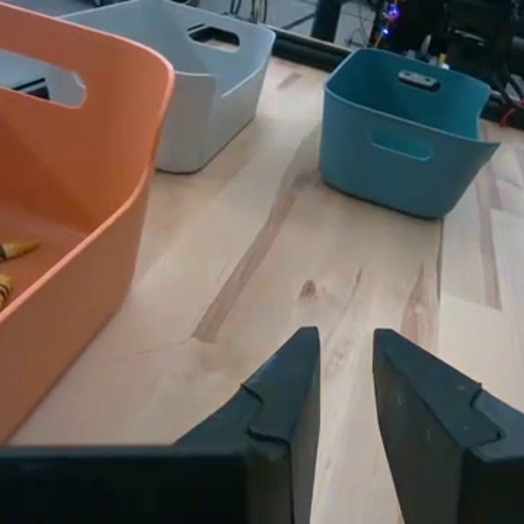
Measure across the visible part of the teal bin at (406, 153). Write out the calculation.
Actual size ≈ 12.9 cm
Edges: (323, 110), (488, 159)
Apparent size = √((488 − 323)² + (159 − 110)²) = 172 px
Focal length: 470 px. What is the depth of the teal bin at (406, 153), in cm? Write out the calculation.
Depth = focal length × actual size ÷ apparent size = 470 × 12.9 ÷ 172 = 35.2 cm
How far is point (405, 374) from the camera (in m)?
0.080
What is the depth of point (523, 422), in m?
0.064
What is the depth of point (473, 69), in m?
0.649
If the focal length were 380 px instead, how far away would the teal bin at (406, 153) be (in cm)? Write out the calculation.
Depth = focal length × actual size ÷ apparent size = 380 × 12.9 ÷ 172 = 28.5 cm
